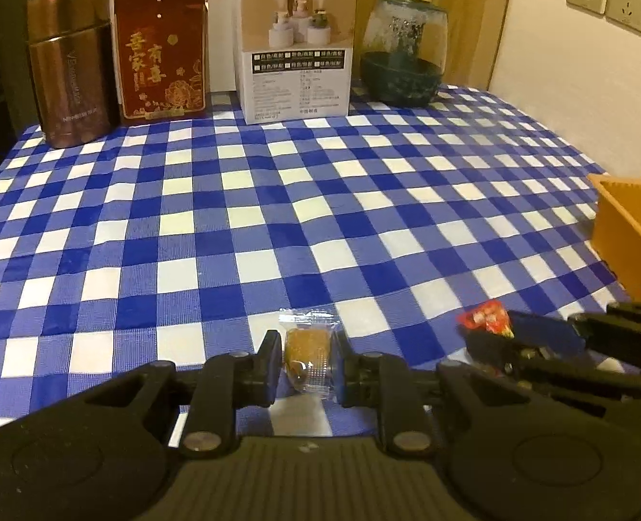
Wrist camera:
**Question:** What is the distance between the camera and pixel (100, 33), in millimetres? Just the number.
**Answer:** 287

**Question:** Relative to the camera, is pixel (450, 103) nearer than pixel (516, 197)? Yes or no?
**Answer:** No.

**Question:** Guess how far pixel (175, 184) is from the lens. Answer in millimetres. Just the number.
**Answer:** 298

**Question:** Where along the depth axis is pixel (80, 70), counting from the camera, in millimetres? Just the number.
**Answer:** 292

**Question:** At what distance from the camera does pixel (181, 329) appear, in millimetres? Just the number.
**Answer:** 194

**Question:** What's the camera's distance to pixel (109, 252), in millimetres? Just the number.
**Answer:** 229

